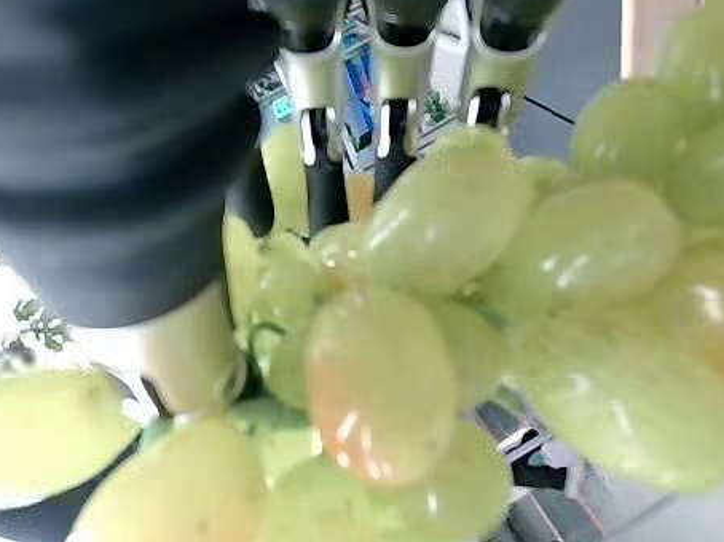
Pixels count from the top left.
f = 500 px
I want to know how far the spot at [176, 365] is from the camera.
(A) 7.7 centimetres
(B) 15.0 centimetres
(A)
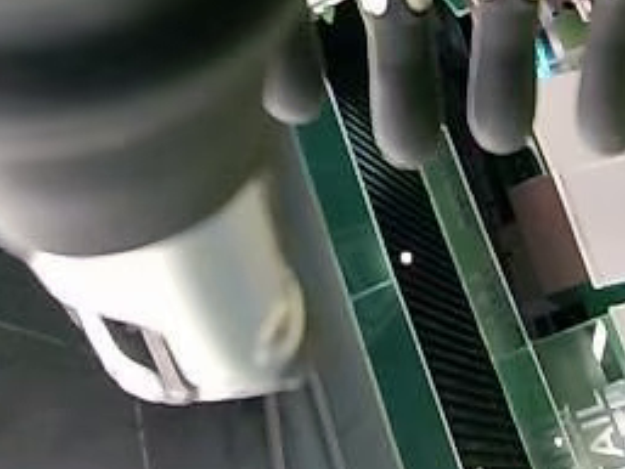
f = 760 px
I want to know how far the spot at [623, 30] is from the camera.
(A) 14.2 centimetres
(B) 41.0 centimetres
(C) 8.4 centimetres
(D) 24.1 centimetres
(A)
